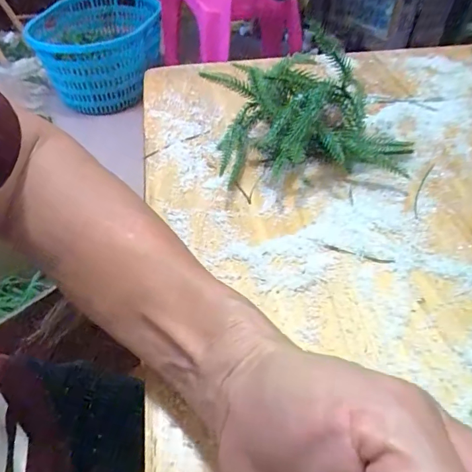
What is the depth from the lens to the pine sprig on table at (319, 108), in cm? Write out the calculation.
Edges: (217, 144), (413, 144)
Real size across the view ≈ 16.1 cm
Size in pixels = 413 - 217 = 196 px
Focal length ≈ 420 px
Depth = focal length * real size / size in pixels = 420 * 16.1 / 196 = 34.5 cm
